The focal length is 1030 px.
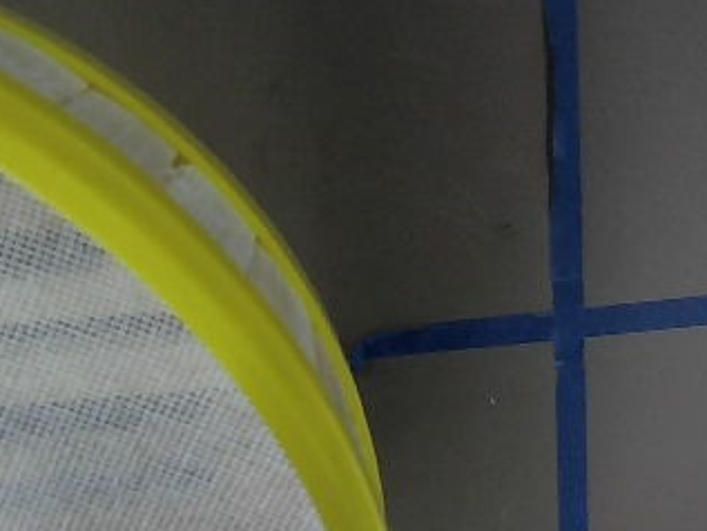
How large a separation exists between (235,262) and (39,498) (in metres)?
0.068

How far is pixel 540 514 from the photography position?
0.347m

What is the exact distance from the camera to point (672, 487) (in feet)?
1.140

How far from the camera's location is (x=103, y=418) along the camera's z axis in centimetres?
16.7

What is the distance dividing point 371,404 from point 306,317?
0.190 m

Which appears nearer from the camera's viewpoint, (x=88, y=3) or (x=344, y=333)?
(x=88, y=3)

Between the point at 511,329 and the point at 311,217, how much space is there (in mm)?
74

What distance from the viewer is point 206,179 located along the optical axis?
0.147 m

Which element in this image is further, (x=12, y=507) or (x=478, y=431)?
(x=478, y=431)

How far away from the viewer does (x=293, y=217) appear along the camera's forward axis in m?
0.321

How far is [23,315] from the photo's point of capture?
16.2 cm

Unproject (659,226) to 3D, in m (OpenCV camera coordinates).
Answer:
(0.095, -0.012, 0.327)

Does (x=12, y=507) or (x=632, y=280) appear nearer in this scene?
(x=12, y=507)

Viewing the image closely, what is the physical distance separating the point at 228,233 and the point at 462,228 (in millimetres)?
193

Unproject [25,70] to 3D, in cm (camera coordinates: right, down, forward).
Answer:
(-4.1, -2.5, 13.1)

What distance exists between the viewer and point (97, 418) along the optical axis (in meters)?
0.167

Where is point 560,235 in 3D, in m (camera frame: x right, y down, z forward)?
(0.065, -0.009, 0.326)

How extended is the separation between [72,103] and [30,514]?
0.078 metres

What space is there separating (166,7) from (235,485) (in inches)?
7.15

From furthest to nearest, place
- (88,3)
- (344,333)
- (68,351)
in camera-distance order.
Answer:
1. (344,333)
2. (88,3)
3. (68,351)

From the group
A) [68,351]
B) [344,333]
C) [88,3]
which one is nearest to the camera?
[68,351]

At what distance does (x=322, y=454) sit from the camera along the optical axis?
5.31 inches

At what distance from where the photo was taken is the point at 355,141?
1.039ft
